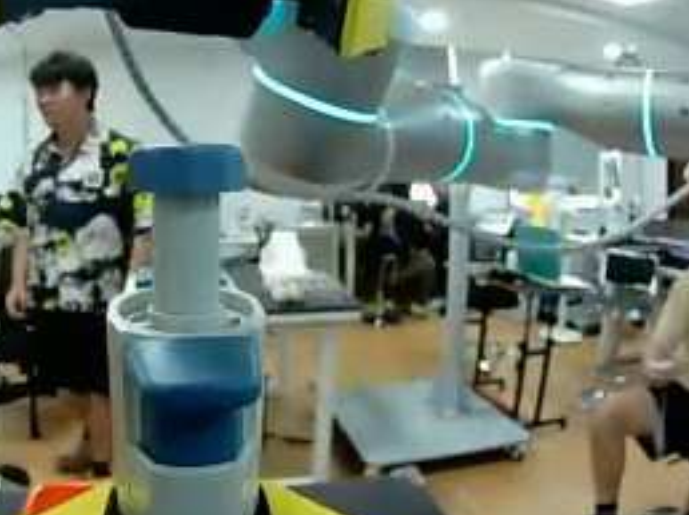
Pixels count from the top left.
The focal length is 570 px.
The spot at pixel (x=447, y=342) lies at roughly 8.5 feet from the camera.
The camera's distance to the spot at pixel (x=281, y=308) comes out to 6.1 feet.
From the viewpoint of this photo, the spot at pixel (x=420, y=273) is 15.9 feet away.
The image puts the spot at pixel (x=319, y=257) at a depth of 16.3 feet.
